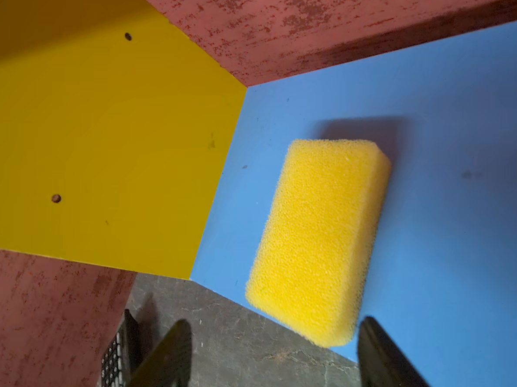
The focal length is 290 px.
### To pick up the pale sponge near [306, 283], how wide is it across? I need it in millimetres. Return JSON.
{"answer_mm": 71}

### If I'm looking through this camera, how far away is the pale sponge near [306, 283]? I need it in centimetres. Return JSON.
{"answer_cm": 17.2}

